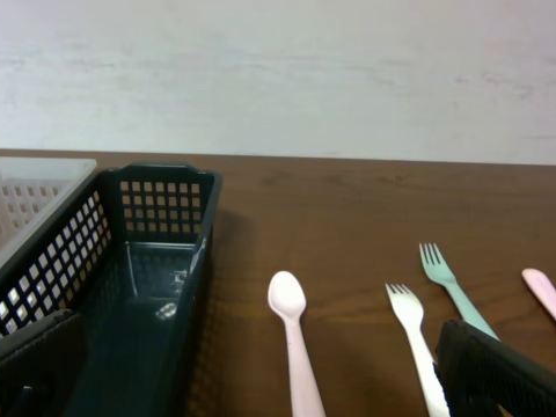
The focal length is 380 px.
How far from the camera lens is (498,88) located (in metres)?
0.572

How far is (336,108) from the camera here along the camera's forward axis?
0.582 metres

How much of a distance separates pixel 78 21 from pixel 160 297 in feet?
1.390

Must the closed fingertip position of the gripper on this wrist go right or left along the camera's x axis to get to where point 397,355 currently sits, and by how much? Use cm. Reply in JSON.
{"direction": "right", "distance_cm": 9.8}

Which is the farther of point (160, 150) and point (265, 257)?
point (160, 150)

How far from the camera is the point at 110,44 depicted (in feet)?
1.726

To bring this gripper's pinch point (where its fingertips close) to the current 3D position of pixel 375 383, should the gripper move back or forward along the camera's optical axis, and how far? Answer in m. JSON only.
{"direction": "forward", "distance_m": 0.178}

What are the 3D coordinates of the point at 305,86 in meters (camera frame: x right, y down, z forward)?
(0.040, -0.183, 0.564)

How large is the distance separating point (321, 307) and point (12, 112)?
574 millimetres

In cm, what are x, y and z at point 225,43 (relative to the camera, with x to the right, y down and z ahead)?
(-7.5, -23.5, 53.0)

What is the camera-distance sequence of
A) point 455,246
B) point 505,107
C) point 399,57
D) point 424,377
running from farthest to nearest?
point 505,107 > point 399,57 > point 455,246 > point 424,377

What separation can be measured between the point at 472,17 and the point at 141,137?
1.681 feet

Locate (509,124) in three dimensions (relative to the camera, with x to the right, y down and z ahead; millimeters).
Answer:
(360, -131, 600)

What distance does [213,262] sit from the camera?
38.0cm

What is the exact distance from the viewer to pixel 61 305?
0.290 m

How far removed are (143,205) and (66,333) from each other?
30.6 cm

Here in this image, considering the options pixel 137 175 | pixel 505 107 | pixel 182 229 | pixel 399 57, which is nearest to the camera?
pixel 137 175

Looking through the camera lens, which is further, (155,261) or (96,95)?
(96,95)

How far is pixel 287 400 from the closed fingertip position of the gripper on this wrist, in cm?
19.1

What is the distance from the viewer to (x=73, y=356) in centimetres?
9.0

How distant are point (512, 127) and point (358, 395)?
1.726 ft

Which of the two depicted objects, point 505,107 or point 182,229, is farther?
point 505,107

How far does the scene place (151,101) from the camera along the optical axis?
1.867ft

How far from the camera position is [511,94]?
57.6 cm

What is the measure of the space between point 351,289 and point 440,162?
1.203 ft

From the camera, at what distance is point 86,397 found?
0.250 metres

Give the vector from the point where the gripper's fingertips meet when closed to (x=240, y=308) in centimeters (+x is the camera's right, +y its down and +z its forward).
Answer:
(-2.8, 5.3, 23.4)
